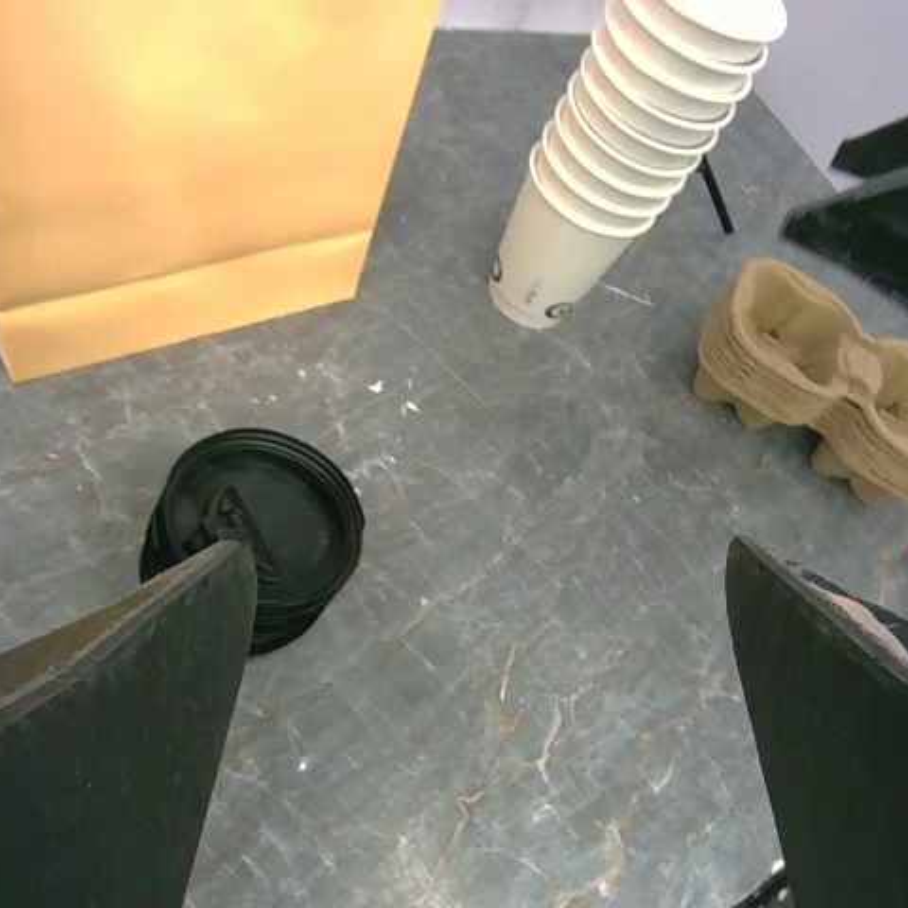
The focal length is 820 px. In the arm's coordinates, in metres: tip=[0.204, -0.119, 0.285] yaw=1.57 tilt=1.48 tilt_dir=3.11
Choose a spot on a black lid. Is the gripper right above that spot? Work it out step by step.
Black lid: pixel (258, 492)
Spot straight below the gripper: (278, 822)
Offset right in the picture ≈ -0.035 m
Offset up in the picture ≈ 0.132 m
Picture right, in the arm's axes = (cos(yaw), sin(yaw)) = (cos(1.57), sin(1.57)) = (0.001, 1.000)
Picture up, in the arm's axes = (-sin(yaw), cos(yaw)) = (-1.000, 0.001)
Move = offset right × picture right + offset up × picture up = -0.035 × (0.001, 1.000) + 0.132 × (-1.000, 0.001) = (-0.132, -0.035) m
Goal = tip + move = (0.204, -0.119) + (-0.132, -0.035) = (0.072, -0.154) m
Length of the move = √((-0.132)² + (-0.035)²) = 0.137 m
Lined up (within 0.02 m)? 0.137 ≥ 0.02, so no
